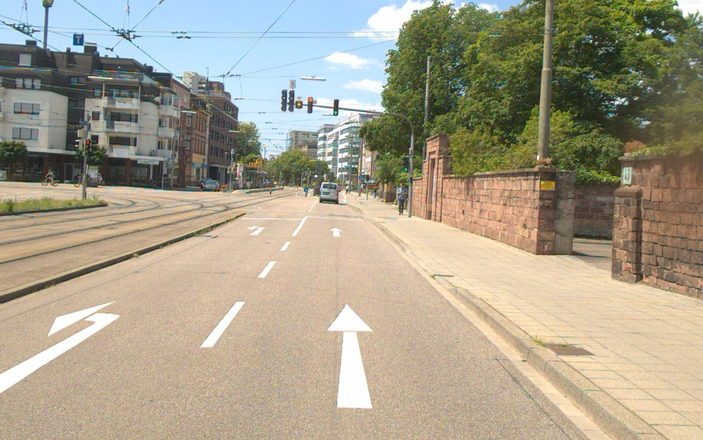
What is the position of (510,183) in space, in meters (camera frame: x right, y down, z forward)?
(4.36, -0.94, 21.82)

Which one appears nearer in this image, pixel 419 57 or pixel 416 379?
pixel 416 379

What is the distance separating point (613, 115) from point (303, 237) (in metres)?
29.7

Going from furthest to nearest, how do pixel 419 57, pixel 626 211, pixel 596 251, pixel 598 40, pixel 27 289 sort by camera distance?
pixel 419 57 > pixel 598 40 > pixel 596 251 > pixel 626 211 > pixel 27 289

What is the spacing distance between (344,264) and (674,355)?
939 cm

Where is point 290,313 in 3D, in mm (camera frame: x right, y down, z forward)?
(-737, 1084, 9760)

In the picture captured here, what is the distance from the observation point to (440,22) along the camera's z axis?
54383 millimetres

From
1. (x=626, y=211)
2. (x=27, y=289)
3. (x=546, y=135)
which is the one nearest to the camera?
(x=27, y=289)

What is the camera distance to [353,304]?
1045 centimetres

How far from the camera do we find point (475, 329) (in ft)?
29.0

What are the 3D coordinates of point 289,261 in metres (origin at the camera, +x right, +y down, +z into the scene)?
(-1.27, 0.82, 16.34)

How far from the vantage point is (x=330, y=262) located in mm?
16342

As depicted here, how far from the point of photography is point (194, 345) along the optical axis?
7685 mm

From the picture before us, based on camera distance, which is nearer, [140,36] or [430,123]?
[140,36]

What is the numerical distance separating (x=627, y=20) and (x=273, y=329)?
40973 mm

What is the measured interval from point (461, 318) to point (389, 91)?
43818 mm

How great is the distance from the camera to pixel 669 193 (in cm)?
1239

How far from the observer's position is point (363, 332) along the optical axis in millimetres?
8555

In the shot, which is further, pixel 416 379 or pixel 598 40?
pixel 598 40

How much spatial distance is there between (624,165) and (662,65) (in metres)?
32.1

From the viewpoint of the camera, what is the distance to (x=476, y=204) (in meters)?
26.8

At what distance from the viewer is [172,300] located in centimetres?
1063

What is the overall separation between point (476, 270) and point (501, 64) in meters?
26.7
